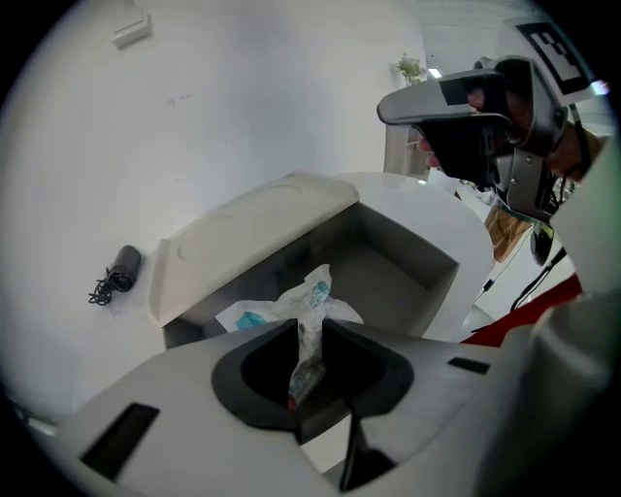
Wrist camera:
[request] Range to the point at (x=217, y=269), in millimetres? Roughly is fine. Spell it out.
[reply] one hundred fourteen millimetres
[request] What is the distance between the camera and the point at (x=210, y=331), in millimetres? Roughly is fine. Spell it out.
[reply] one hundred thirty millimetres
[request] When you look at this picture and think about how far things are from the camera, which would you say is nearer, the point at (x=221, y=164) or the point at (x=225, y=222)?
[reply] the point at (x=225, y=222)
